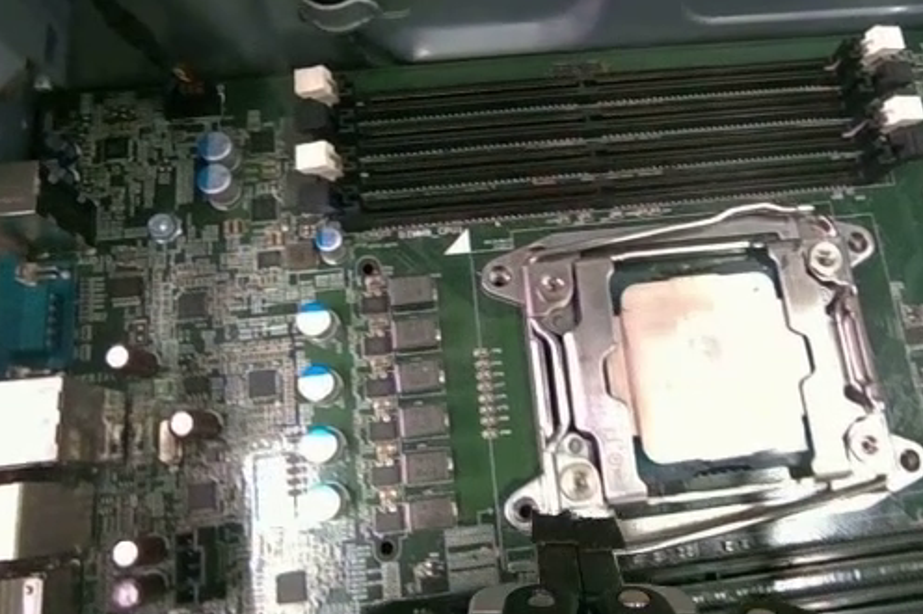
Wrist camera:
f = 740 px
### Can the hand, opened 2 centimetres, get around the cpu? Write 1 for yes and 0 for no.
0

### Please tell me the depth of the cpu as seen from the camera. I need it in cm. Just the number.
17.6

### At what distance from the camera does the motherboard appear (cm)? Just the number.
17.6

